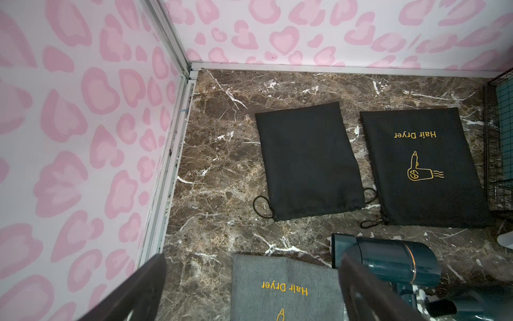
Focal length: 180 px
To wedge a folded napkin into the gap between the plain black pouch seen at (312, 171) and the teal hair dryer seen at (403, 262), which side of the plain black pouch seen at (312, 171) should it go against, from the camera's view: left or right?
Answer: Right
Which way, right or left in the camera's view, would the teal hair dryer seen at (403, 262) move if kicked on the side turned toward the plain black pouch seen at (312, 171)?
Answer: Right
